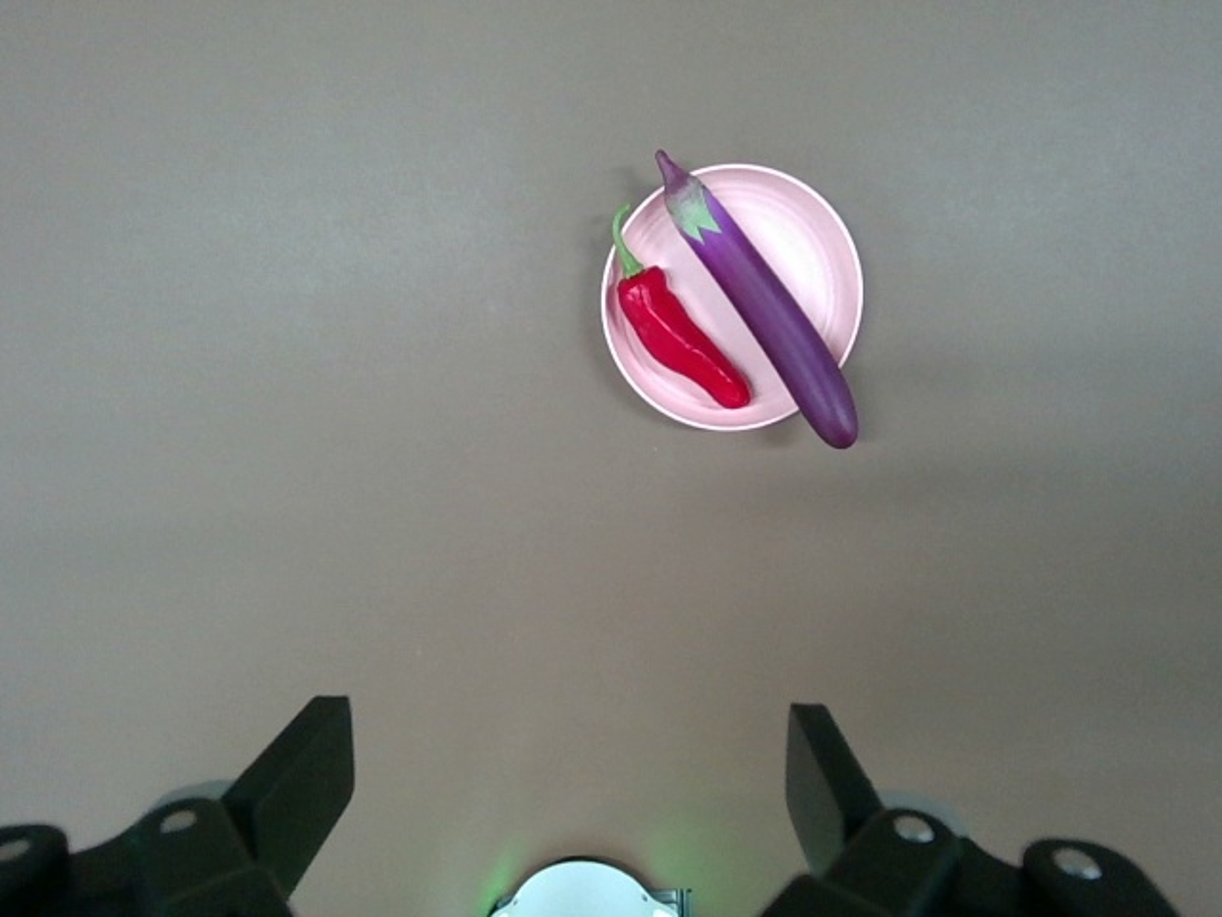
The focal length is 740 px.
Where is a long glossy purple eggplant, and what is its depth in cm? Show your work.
Location: (770, 310)
Edges: (660, 151), (855, 439)
Apparent size = √((855 − 660)² + (439 − 151)²) = 348 px
Real size ≈ 25.0 cm
Distance from the camera = focal length × real size / apparent size = 740 × 25.0 / 348 = 53.2 cm
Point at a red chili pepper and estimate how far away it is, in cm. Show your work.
Location: (669, 333)
Edges: (615, 244), (723, 406)
Apparent size = √((723 − 615)² + (406 − 244)²) = 195 px
Real size ≈ 14.7 cm
Distance from the camera = focal length × real size / apparent size = 740 × 14.7 / 195 = 55.8 cm
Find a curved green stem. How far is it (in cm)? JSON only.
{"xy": [631, 266], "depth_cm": 54.7}
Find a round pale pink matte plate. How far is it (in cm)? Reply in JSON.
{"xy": [791, 224], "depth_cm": 56.5}
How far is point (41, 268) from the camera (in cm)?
58.8
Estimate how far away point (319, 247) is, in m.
0.58
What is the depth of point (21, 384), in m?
0.61
